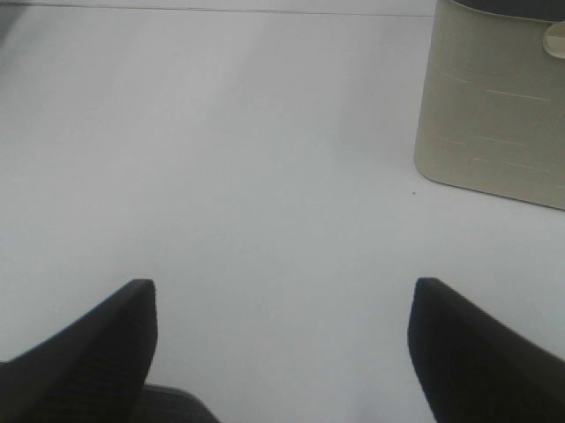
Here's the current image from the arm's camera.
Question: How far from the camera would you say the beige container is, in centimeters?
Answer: 35.5 cm

